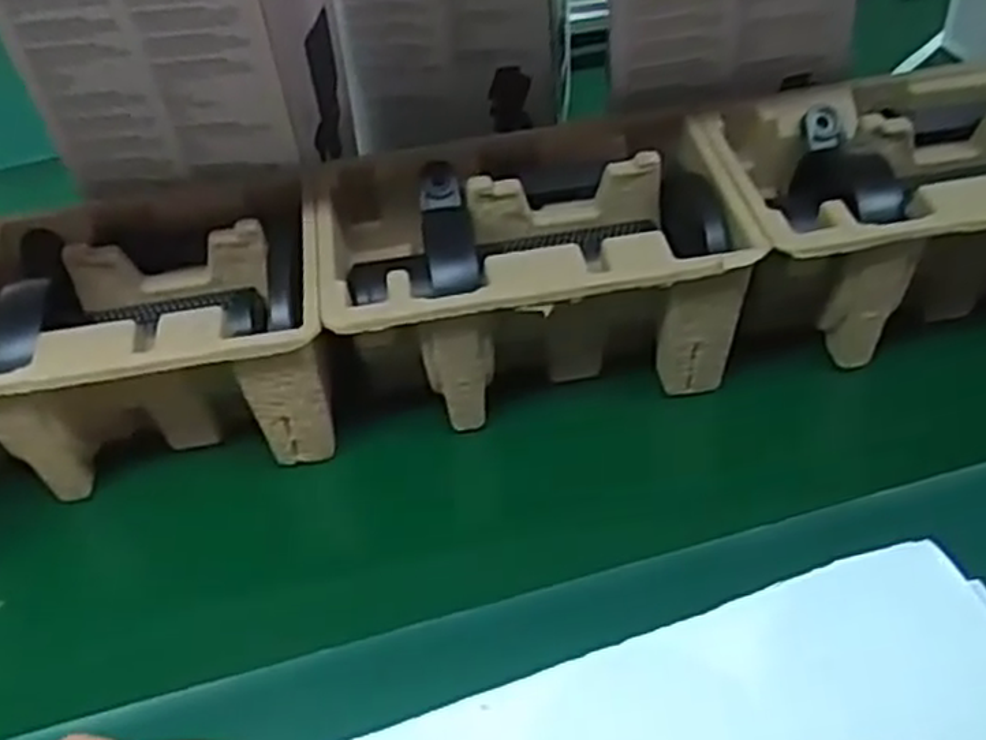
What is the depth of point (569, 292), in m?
0.494
